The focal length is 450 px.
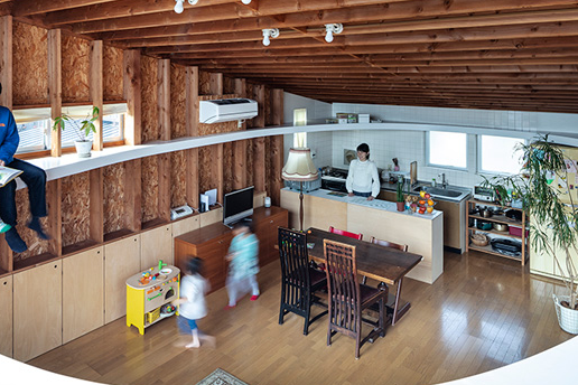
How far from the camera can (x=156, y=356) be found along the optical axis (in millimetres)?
4666

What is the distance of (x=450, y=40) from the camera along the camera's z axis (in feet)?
11.3

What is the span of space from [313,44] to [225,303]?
3.31 meters

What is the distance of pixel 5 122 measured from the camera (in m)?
3.07

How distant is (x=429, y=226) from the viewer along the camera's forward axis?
5.79 metres

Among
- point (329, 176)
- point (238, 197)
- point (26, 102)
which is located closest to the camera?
point (26, 102)

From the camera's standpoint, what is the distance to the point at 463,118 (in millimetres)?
6686

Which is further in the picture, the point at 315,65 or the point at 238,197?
the point at 238,197

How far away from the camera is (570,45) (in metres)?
3.11

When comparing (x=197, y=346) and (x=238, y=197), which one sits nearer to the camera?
(x=197, y=346)

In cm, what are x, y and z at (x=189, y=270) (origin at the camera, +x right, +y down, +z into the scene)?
(-121, 94, 562)

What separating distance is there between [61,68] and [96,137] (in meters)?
0.81

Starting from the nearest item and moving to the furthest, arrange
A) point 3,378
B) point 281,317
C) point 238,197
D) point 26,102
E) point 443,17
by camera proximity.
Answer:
point 3,378 → point 443,17 → point 26,102 → point 281,317 → point 238,197

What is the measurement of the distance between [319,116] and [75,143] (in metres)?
4.54

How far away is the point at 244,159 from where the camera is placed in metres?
6.94

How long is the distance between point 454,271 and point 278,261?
2.54 m

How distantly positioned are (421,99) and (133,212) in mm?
4240

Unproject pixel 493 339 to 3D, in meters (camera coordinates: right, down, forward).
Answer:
(2.10, 1.49, 4.69)

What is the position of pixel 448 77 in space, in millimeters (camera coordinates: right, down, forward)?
(1760, -1271, 4773)

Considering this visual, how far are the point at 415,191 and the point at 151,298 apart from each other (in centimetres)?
443

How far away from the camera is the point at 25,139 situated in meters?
4.45

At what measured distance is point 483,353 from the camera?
14.7 feet

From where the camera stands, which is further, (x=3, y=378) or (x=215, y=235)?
(x=215, y=235)
